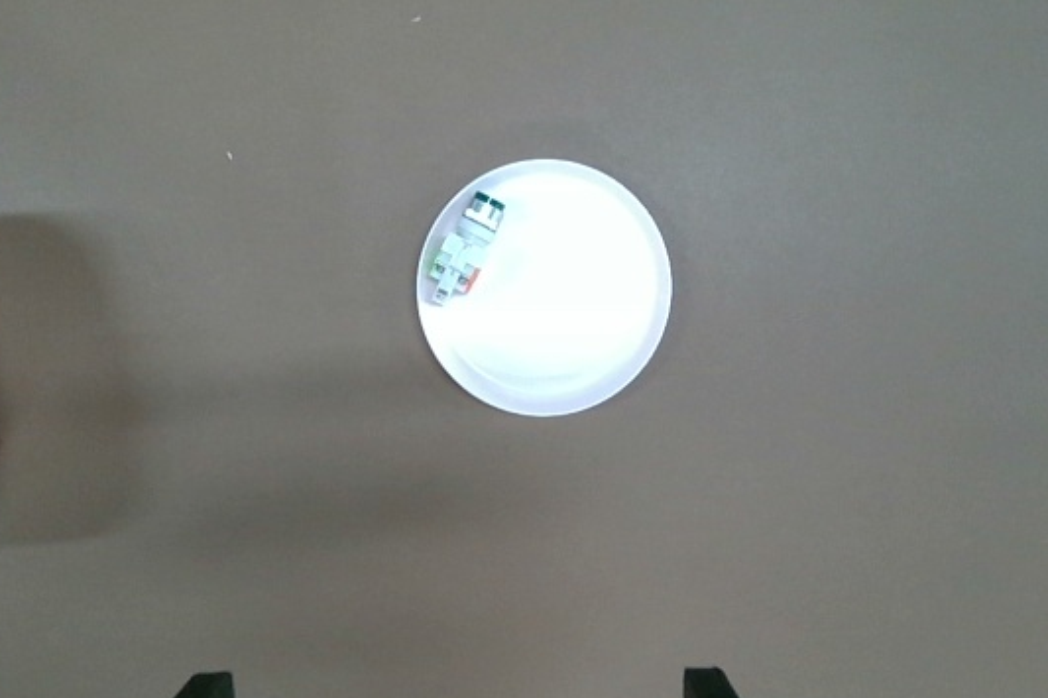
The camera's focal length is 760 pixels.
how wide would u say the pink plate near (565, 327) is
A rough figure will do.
19 cm

